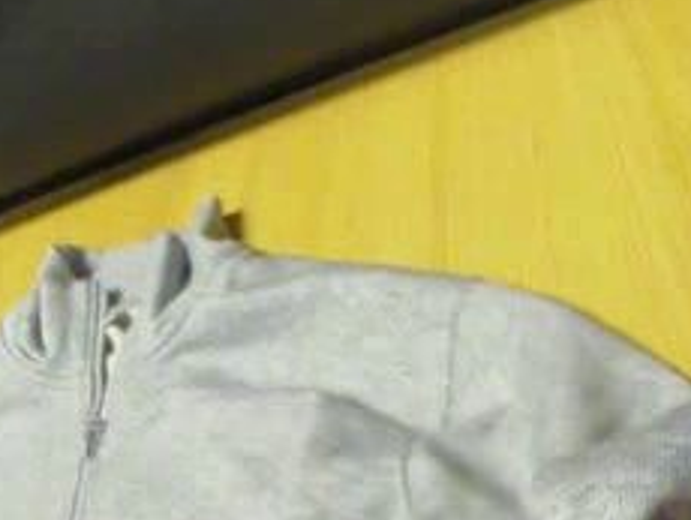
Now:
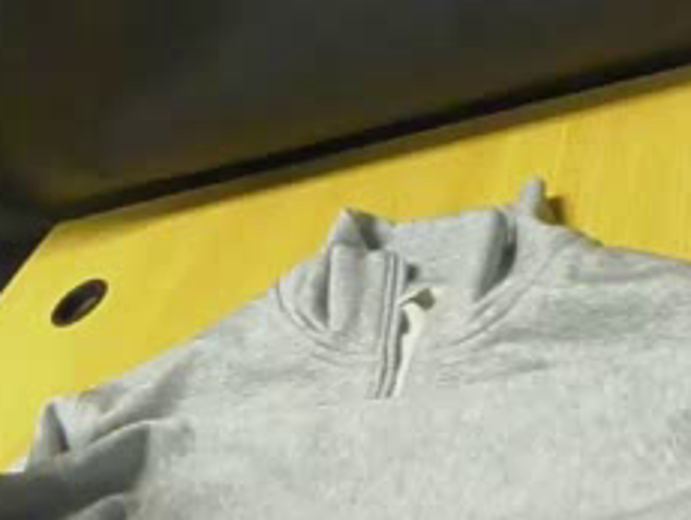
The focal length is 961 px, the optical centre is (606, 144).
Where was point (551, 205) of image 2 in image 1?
[227, 220]
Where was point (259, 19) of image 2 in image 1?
out of view
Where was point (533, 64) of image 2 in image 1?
[206, 86]
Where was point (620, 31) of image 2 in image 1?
[278, 46]
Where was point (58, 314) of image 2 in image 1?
out of view
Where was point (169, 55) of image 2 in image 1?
out of view
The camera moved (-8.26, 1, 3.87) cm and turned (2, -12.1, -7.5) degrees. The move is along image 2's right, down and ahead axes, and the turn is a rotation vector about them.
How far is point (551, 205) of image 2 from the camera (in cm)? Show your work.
In image 1: (227, 220)
Lens distortion: too large to triangulate
Estimated depth ~ 54.3 cm
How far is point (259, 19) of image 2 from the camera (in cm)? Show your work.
In image 1: out of view, so can't triangulate
Estimated depth ~ 59.9 cm
